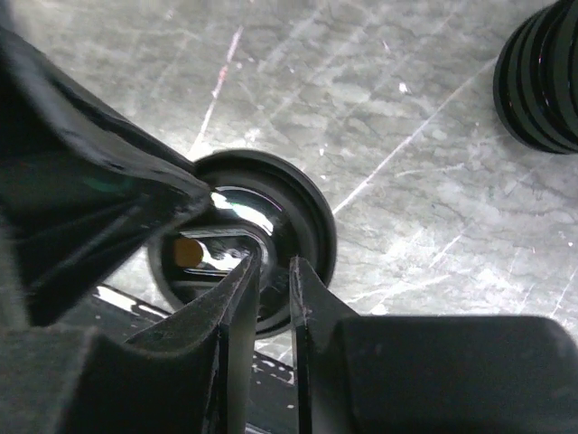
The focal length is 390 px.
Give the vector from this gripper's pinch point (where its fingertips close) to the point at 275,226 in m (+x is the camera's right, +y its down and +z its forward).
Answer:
(0.000, -0.014, 0.014)

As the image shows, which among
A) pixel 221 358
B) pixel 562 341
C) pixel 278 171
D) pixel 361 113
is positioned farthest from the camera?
pixel 361 113

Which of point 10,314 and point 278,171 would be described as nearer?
point 10,314

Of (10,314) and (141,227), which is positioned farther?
(141,227)

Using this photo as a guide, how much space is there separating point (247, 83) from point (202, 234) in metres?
0.146

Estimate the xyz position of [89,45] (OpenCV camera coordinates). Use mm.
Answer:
(-141, -121, 275)

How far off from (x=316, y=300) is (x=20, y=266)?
74 mm

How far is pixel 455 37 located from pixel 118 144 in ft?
0.779

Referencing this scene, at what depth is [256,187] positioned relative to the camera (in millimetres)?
163

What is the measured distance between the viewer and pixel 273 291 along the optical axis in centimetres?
16.9

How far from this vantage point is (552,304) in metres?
0.282

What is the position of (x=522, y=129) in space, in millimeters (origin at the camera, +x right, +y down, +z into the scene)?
(141, -53, 234)

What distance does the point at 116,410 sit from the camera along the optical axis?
43 millimetres

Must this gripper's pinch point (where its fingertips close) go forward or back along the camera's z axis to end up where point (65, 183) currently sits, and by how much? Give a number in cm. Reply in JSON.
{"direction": "back", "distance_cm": 5.2}

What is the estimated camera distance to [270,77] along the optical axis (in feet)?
0.881

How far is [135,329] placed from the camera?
31.6 cm

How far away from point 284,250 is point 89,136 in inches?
3.77

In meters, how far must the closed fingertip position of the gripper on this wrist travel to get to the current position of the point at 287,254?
0.017

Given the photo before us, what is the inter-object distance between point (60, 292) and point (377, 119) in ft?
0.721

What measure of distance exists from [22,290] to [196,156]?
0.655ft

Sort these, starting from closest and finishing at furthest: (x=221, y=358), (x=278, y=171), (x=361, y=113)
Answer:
(x=221, y=358), (x=278, y=171), (x=361, y=113)

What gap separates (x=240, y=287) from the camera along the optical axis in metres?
0.113

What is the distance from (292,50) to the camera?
0.866 feet

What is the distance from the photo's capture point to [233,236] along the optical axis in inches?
6.47

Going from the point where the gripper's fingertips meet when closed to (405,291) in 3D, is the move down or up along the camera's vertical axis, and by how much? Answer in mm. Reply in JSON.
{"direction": "down", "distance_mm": 37}

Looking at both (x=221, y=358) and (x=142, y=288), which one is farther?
(x=142, y=288)

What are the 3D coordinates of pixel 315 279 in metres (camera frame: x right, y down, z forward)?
(0.008, 0.018, 0.115)
